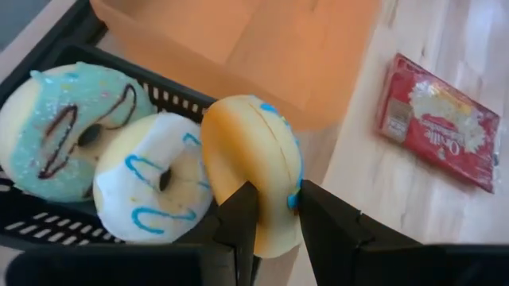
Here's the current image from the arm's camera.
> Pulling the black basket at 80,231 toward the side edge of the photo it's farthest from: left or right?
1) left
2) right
2
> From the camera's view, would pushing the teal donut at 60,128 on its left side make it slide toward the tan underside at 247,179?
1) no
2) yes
2
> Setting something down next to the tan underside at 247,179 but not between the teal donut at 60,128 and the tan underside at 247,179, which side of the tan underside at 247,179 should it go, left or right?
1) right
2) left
1
